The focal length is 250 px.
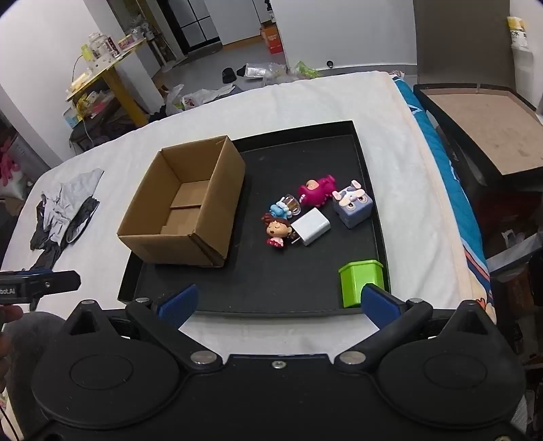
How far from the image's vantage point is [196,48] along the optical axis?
268.8 centimetres

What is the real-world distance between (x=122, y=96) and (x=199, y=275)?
1344 millimetres

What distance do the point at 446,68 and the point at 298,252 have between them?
2.326 ft

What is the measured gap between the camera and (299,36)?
122.7cm

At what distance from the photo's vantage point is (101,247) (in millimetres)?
500

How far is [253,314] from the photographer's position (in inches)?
12.14

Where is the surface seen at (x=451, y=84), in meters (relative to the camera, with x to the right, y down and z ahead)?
(0.470, -0.378, 0.488)

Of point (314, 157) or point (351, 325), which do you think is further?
point (314, 157)

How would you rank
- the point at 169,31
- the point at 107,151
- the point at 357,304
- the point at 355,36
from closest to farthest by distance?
the point at 357,304, the point at 107,151, the point at 355,36, the point at 169,31

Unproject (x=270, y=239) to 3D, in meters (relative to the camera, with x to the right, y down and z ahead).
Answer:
(-0.012, 0.022, 0.362)

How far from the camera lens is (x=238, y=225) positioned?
0.421 m

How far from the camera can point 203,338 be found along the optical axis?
0.332m

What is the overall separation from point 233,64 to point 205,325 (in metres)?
2.360

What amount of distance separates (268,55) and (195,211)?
213.4 cm

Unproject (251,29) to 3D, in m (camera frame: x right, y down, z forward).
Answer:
(-0.289, -2.075, 2.094)

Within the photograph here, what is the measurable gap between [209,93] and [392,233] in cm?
185.2

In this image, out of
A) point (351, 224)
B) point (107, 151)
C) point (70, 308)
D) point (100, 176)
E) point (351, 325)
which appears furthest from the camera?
point (107, 151)

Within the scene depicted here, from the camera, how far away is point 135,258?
410 mm

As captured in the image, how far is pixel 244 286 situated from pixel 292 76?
146.0 cm

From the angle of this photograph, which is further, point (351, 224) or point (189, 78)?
point (189, 78)

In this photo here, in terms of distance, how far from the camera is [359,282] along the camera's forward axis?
0.275 m

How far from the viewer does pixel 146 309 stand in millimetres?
78

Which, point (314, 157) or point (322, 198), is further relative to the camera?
point (314, 157)
